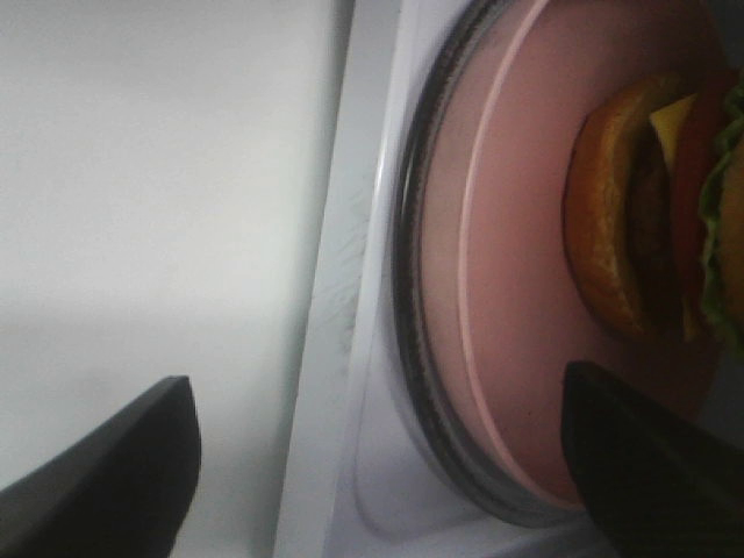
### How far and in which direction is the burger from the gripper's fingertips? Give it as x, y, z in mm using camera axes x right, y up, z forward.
94, 60, 89

